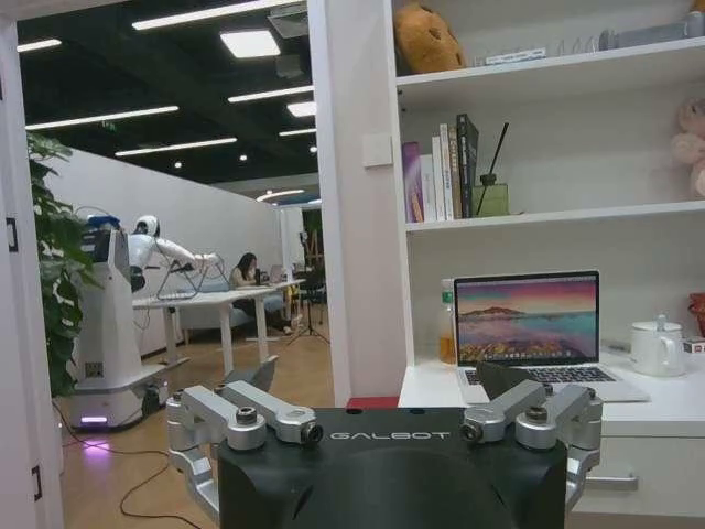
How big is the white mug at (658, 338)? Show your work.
Real size: about 11.9 cm
Edge pixels: (658, 316), (658, 376)
Size in pixels = 376 - 316 = 60 px
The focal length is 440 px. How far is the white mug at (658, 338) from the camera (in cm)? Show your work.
Depth = focal length * real size / size in pixels = 440 * 11.9 / 60 = 87.3 cm
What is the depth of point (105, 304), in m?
2.718
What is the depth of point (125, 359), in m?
2.818
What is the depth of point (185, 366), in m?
4.386
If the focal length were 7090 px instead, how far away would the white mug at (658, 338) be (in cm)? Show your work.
Depth = focal length * real size / size in pixels = 7090 * 11.9 / 60 = 1406.2 cm
